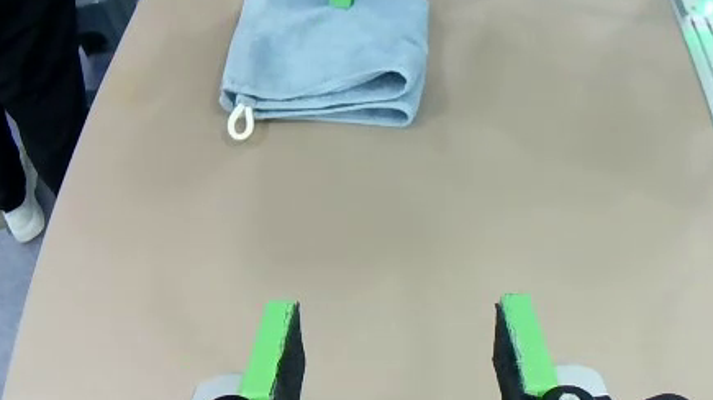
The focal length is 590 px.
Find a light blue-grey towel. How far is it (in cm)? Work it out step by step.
Position in the image: (307, 59)
Opposite edges: (232, 45), (425, 57)
Span in the image = √((425 − 232)² + (57 − 45)²) = 193 px
Actual span ≈ 17.9 cm
Depth = focal length × actual span ÷ span in the image = 590 × 17.9 ÷ 193 = 54.7 cm
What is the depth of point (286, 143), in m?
0.496
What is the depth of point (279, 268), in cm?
43.5
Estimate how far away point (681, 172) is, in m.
0.493
